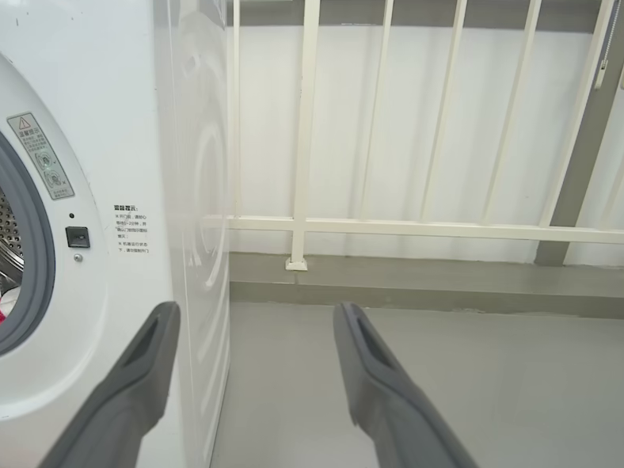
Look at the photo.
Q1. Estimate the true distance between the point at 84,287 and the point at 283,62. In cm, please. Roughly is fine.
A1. Close to 88 cm.

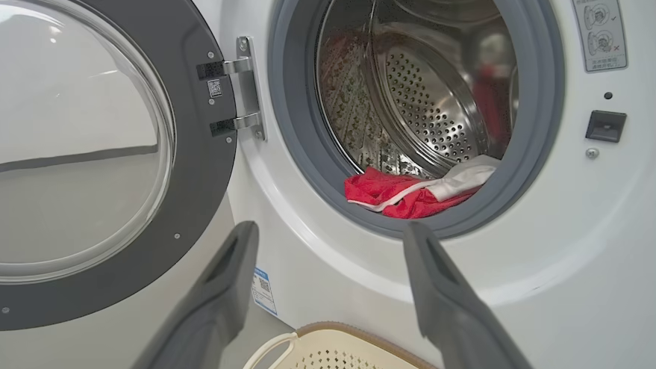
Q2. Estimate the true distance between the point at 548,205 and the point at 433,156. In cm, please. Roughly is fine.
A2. Close to 42 cm.

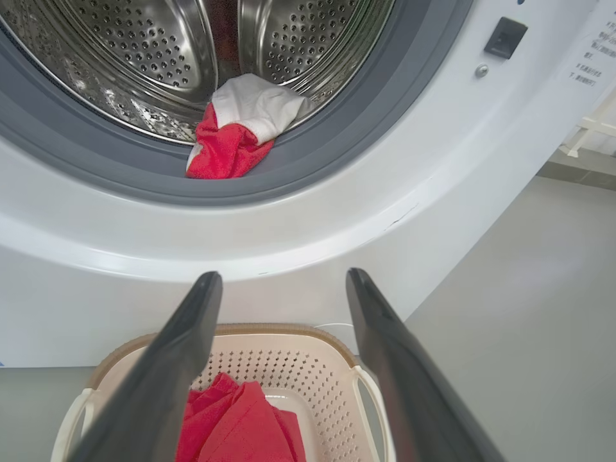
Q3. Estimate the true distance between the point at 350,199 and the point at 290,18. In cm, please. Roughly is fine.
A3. Close to 34 cm.

